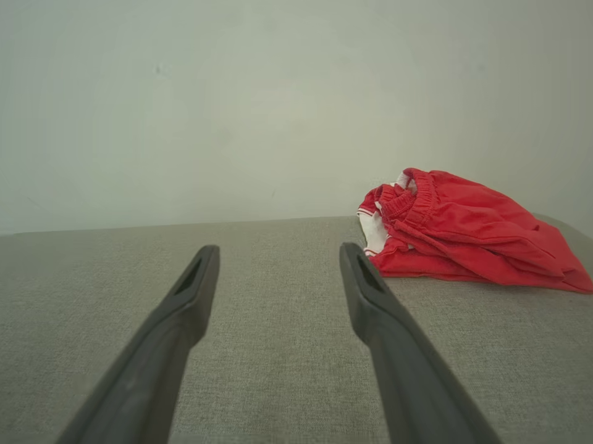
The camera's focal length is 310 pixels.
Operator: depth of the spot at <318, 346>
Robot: I'd say 229 millimetres.
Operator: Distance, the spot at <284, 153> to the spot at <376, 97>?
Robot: That's roughly 187 millimetres.
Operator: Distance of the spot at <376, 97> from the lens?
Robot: 540 millimetres.
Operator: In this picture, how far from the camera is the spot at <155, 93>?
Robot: About 556 millimetres from the camera.
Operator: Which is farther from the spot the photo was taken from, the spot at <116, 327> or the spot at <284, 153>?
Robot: The spot at <284, 153>.
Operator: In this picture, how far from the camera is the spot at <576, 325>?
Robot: The camera is 233 millimetres from the spot at <576, 325>.
